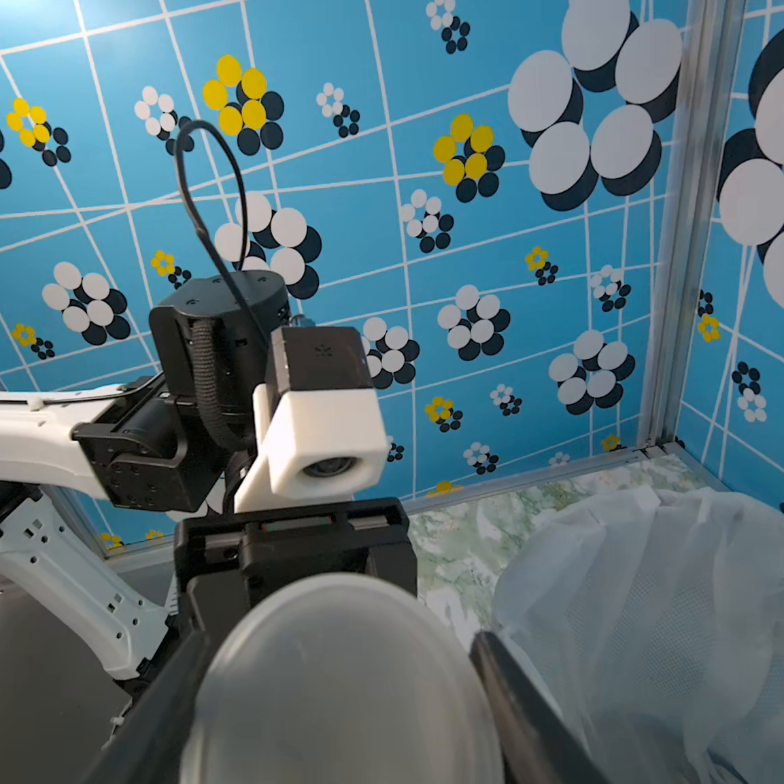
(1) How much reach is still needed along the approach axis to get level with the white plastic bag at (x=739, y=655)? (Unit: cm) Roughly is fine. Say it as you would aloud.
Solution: Sixteen centimetres
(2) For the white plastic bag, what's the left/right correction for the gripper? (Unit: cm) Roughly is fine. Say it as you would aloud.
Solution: Right thirty-one centimetres
